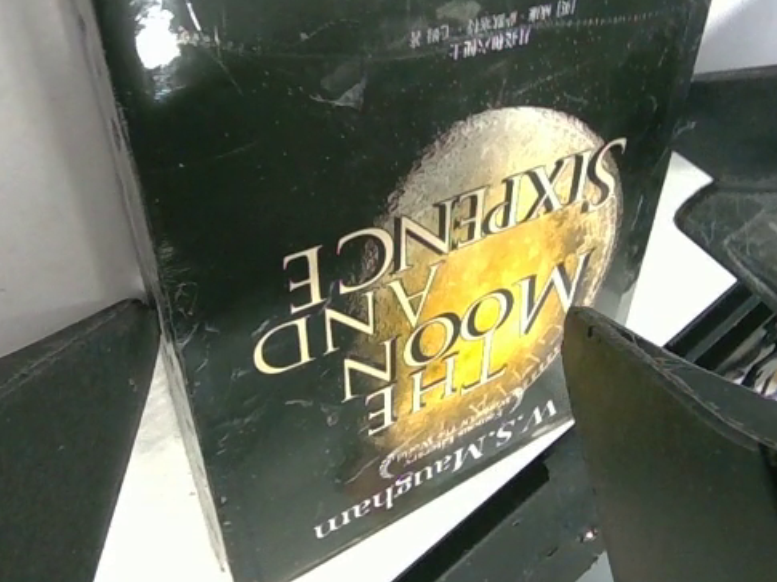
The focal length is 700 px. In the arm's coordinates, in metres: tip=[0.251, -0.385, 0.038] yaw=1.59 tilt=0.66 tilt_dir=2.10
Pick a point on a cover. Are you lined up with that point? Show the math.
Cover: at (401, 15)
Where the gripper would land if lowered vertically: (332, 293)
Error right in the picture ≈ 0.018 m
Error up in the picture ≈ 0.059 m
Picture right, in the arm's axes = (cos(yaw), sin(yaw)) = (cos(1.59), sin(1.59)) = (-0.019, 1.000)
Picture up, in the arm's axes = (-sin(yaw), cos(yaw)) = (-1.000, -0.019)
Move = error right × picture right + error up × picture up = 0.018 × (-0.019, 1.000) + 0.059 × (-1.000, -0.019) = (-0.059, 0.017) m
Target = tip + move = (0.251, -0.385) + (-0.059, 0.017) = (0.192, -0.368) m
Distance to move = √((-0.059)² + 0.017²) = 0.061 m
Lined up (within 0.02 m)? 0.061 ≥ 0.02, so no
